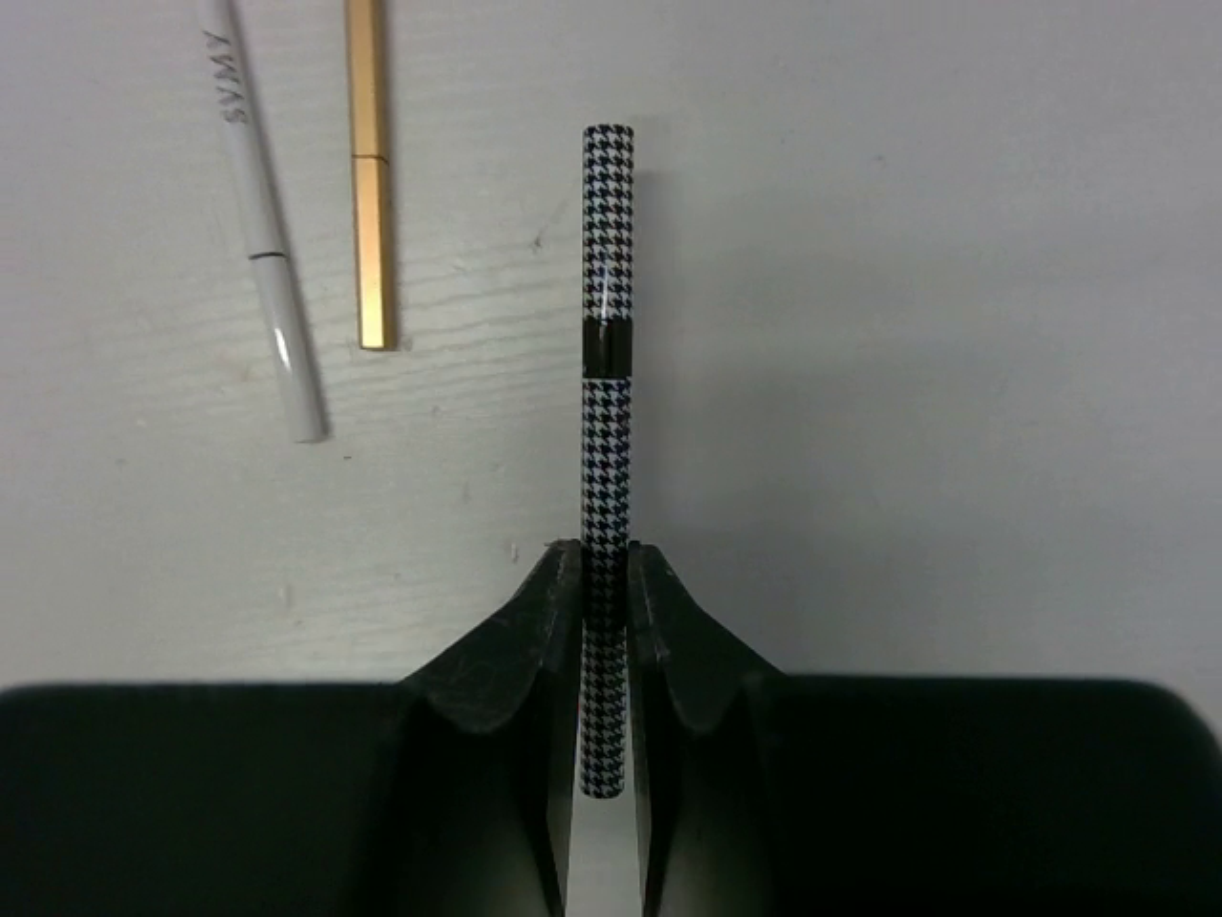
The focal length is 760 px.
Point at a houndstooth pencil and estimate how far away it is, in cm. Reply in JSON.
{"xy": [608, 142], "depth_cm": 13.5}
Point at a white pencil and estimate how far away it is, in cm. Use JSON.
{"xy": [222, 46], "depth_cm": 15.7}
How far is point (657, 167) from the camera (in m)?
0.159
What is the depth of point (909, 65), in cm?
15.6
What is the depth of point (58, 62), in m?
0.158
